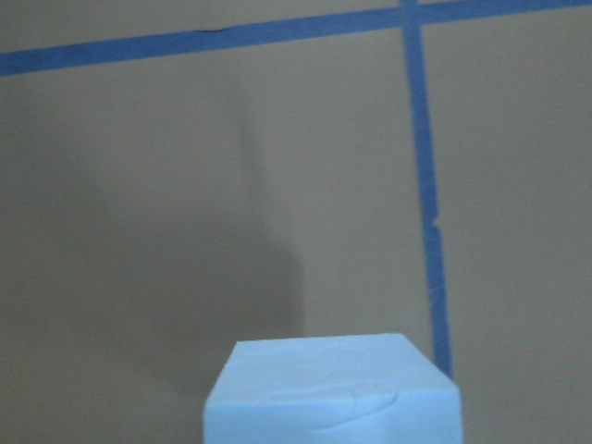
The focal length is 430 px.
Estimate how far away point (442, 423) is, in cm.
10.8
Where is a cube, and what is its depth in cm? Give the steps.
Position in the image: (332, 393)
Edges: (213, 388), (458, 388)
Size in pixels = 458 - 213 = 245 px
Actual size ≈ 6.4 cm
Distance from the camera = focal length × actual size / size in pixels = 430 × 6.4 / 245 = 11.2 cm
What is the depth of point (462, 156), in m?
0.22
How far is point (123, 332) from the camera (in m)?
0.21
